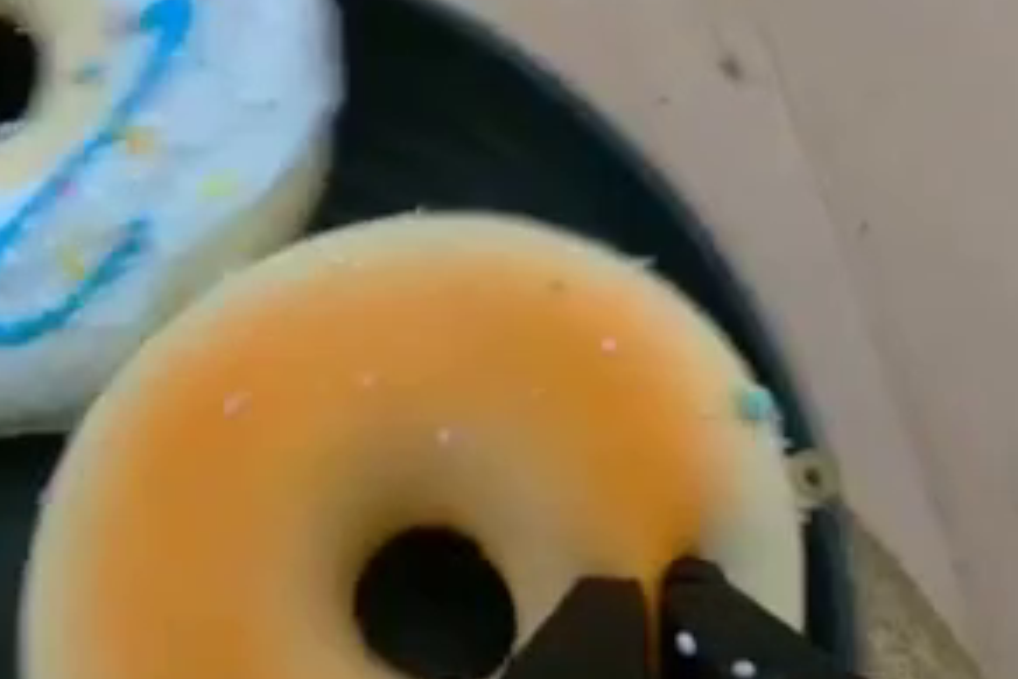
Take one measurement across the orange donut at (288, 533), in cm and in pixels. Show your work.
Physical span: about 7.5 cm
Edge pixels: (26, 672), (733, 350)
Apparent span = sqrt((733 - 26)^2 + (672 - 350)^2) = 777 px
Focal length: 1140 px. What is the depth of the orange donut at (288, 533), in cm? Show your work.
Distance = focal length * physical span / apparent span = 1140 * 7.5 / 777 = 11.0 cm
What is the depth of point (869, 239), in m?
0.18
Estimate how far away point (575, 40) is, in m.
0.20
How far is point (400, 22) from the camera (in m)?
0.16
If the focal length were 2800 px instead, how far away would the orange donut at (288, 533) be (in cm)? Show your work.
Distance = focal length * physical span / apparent span = 2800 * 7.5 / 777 = 27.0 cm
